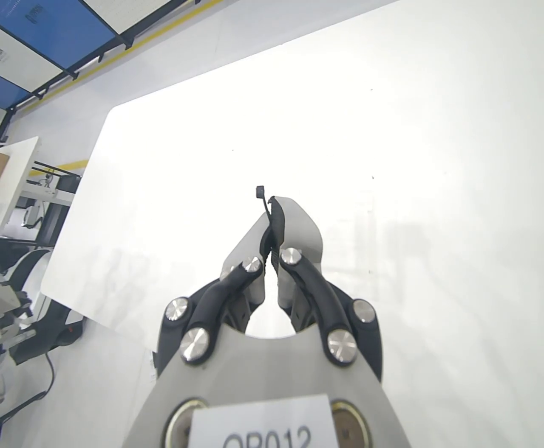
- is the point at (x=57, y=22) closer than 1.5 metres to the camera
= No
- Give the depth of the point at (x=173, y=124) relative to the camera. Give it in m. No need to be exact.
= 0.46
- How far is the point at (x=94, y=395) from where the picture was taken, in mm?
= 1317
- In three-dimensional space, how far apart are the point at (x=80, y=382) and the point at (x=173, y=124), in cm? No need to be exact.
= 215
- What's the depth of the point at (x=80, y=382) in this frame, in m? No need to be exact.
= 1.40
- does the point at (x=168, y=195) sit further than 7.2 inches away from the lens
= Yes
